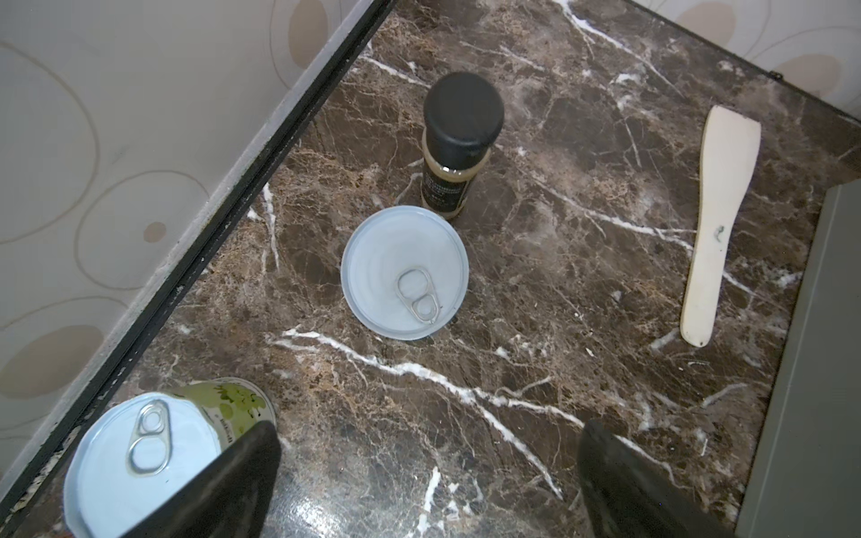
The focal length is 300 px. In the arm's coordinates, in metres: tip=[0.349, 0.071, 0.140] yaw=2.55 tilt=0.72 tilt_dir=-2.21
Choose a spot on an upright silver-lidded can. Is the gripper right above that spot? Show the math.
Upright silver-lidded can: pixel (404, 272)
Spot straight below the gripper: (415, 392)
Error right in the picture ≈ -0.008 m
Error up in the picture ≈ 0.069 m
Picture right, in the arm's axes = (cos(yaw), sin(yaw)) = (cos(2.55), sin(2.55)) = (-0.830, 0.558)
Picture up, in the arm's axes = (-sin(yaw), cos(yaw)) = (-0.558, -0.830)
Move = error right × picture right + error up × picture up = -0.008 × (-0.830, 0.558) + 0.069 × (-0.558, -0.830) = (-0.032, -0.062) m
New position = tip + move = (0.349, 0.071) + (-0.032, -0.062) = (0.317, 0.009) m
Distance to move = √((-0.032)² + (-0.062)²) = 0.070 m
Lined up (within 0.02 m)? 0.070 ≥ 0.02, so no
